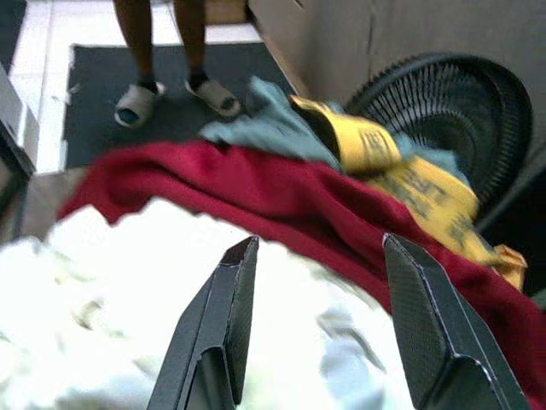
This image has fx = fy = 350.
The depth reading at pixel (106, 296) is 149mm.
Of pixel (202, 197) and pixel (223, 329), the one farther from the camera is pixel (202, 197).
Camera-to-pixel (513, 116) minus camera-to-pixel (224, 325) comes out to 464mm.
